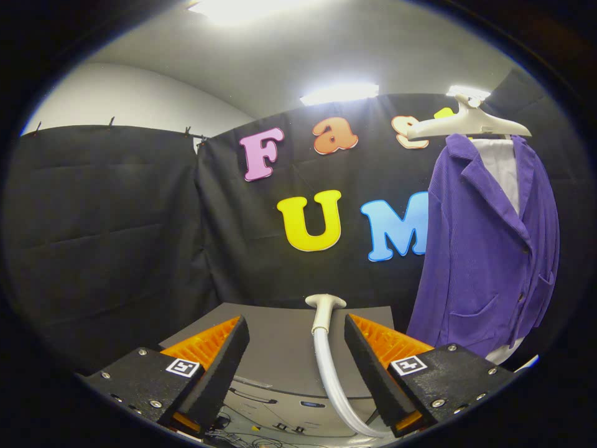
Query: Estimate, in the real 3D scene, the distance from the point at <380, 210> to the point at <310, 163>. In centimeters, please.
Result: 42.0cm
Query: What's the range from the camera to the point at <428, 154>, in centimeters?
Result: 78.5cm
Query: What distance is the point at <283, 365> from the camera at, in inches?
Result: 11.4in
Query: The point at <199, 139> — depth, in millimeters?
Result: 1175mm
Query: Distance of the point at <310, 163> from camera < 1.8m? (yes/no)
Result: yes
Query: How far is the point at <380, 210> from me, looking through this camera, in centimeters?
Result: 86.8cm
